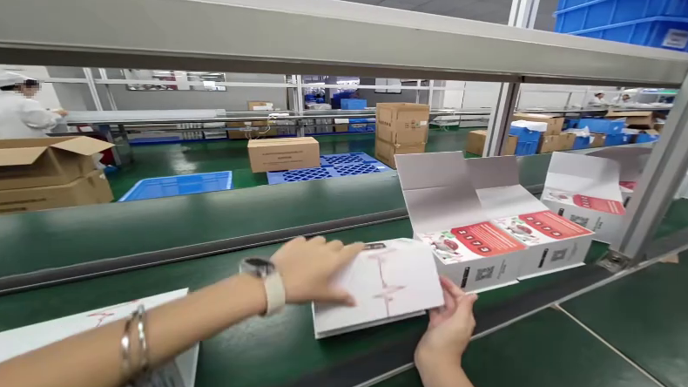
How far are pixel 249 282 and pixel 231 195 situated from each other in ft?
2.427

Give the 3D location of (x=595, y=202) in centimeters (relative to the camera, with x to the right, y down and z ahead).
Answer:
(59.8, 3.3, 60.2)

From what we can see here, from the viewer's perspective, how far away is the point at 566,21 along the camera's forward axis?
377 mm

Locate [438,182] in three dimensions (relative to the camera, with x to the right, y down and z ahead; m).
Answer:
(0.192, -0.028, 0.536)

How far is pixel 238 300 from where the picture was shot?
27.4 cm

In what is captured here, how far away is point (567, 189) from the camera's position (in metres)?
0.673

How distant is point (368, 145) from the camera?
4032 mm

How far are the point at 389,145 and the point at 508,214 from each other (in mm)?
2378

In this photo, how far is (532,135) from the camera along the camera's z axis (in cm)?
337.0

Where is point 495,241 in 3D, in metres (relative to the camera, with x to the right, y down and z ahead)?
(0.263, 0.110, 0.477)

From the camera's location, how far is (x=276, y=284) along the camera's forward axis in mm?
285

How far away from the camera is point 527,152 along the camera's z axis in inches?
135.92

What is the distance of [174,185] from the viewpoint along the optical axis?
4.944ft

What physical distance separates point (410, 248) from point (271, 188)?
710 millimetres

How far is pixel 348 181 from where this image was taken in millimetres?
1024
